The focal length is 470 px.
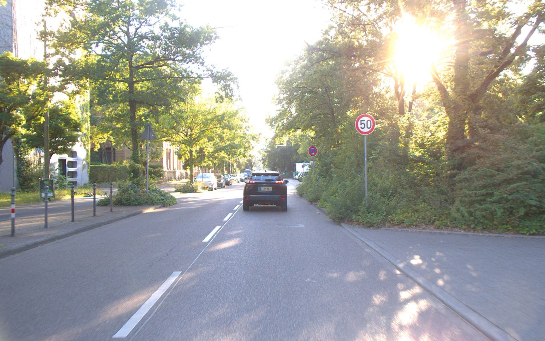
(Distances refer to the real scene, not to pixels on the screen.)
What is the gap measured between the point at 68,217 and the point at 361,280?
38.1 feet

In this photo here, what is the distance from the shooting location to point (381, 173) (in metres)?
17.8

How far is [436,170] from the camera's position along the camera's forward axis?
1319 cm

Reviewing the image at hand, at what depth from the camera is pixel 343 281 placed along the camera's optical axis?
6639 millimetres

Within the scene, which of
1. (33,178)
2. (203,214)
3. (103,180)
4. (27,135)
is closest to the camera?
(203,214)

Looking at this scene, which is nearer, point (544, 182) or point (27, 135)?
point (544, 182)

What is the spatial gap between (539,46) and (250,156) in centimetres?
6300

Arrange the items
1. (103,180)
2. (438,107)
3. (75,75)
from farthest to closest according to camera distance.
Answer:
(103,180) > (75,75) > (438,107)

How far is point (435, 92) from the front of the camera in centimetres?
1472

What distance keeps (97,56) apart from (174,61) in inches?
172

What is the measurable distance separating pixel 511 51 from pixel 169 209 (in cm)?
1370

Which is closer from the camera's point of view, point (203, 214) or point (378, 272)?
point (378, 272)

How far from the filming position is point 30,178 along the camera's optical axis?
29.5 m

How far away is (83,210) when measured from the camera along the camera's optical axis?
18279 millimetres

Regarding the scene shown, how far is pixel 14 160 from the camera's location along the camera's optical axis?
2820 centimetres

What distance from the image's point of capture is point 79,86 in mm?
19635

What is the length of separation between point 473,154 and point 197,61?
13.2 m

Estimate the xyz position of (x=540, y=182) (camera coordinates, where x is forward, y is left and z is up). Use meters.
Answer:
(10.59, -6.10, -0.25)

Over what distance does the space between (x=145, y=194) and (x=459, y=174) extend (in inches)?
550

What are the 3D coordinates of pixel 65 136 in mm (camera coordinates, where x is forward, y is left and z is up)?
(26721, 11768, 1809)

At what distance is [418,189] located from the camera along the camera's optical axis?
14.0 metres

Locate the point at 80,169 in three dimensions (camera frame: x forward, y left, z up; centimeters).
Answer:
(3786, 1546, 6)

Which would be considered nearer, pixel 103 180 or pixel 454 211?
pixel 454 211
